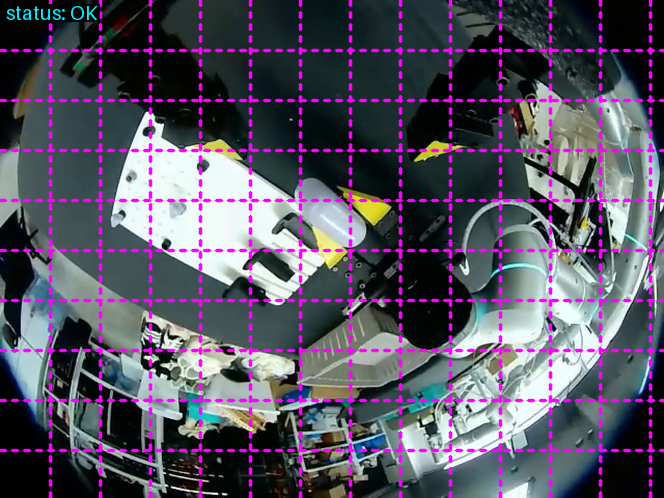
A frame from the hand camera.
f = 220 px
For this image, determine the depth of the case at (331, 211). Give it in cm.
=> 12.7 centimetres.
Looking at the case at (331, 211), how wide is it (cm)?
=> 2.3 centimetres.
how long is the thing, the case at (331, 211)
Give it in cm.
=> 5.5 centimetres.
